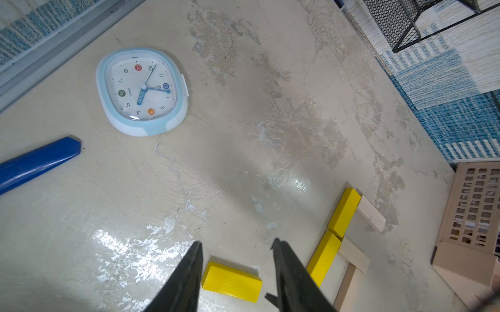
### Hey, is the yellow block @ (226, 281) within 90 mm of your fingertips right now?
No

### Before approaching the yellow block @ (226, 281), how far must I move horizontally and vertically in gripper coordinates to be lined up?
Left 25 mm, down 189 mm

